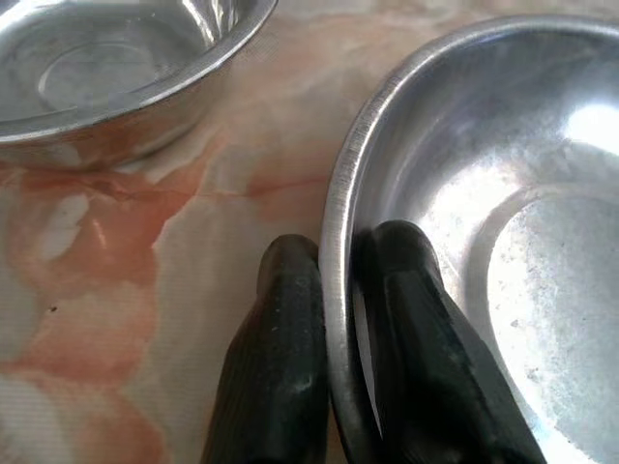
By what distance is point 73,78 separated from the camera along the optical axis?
5.89 inches

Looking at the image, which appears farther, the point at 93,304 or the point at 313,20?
the point at 313,20

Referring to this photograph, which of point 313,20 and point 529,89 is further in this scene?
point 313,20

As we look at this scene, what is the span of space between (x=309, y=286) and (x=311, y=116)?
0.104 m

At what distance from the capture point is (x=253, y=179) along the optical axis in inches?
5.58

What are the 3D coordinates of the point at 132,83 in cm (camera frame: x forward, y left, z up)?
(15.0, 6.9, 5.7)

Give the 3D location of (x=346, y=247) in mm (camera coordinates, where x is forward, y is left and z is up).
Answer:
(82, -7, -3)

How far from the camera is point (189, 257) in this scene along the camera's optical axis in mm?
125

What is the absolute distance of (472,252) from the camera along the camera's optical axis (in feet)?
0.406

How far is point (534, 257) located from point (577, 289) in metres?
0.015

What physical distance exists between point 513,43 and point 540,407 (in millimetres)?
105

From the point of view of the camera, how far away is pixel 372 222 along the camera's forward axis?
0.387 feet

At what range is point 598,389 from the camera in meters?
0.109

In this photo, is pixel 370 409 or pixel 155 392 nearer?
pixel 370 409

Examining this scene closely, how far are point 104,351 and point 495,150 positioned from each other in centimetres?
14.0

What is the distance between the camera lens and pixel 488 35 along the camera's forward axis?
0.368 feet

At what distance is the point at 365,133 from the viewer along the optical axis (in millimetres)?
93

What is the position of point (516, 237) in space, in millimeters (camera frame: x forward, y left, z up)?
(127, -66, -2)

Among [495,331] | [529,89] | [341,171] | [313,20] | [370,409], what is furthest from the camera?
[313,20]

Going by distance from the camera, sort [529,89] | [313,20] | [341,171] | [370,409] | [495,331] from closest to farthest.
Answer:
[370,409] → [341,171] → [495,331] → [529,89] → [313,20]

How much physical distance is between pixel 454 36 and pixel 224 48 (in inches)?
2.46

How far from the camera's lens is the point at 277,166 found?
0.145m
